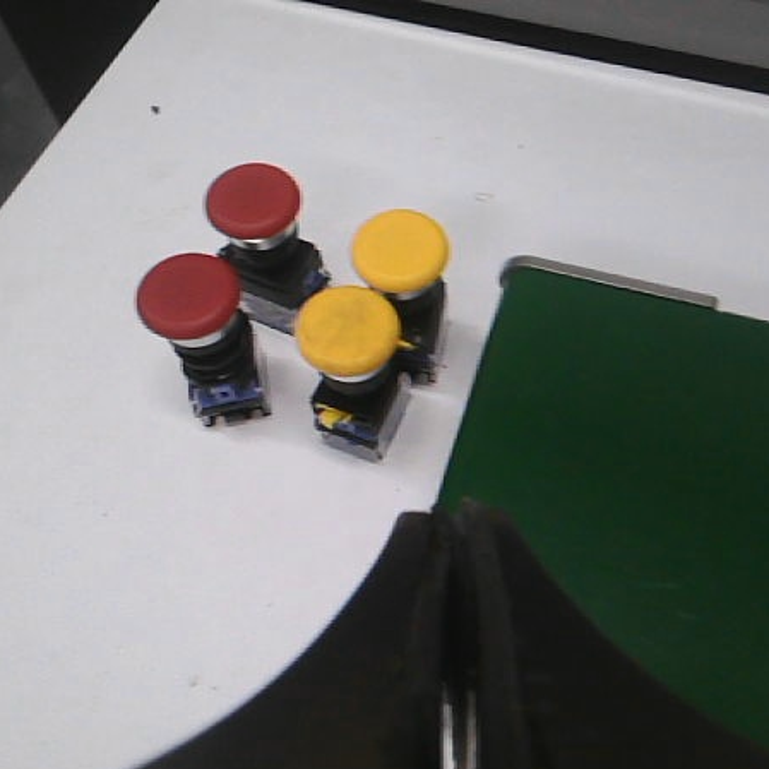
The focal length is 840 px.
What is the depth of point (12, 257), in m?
0.41
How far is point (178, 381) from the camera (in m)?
0.38
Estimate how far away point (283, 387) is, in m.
0.37
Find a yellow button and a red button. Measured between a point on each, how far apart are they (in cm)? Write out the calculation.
Yellow button: pixel (401, 249), depth ≈ 31.8 cm
Red button: pixel (252, 201), depth ≈ 33.1 cm
Gap in the image plane ≈ 6.3 cm
Depth gap = 33.1 - 31.8 = 1.3 cm
Total distance = √(gap in the image plane² + depth gap²) = √(6.3² + 1.3²) = 6.4 cm
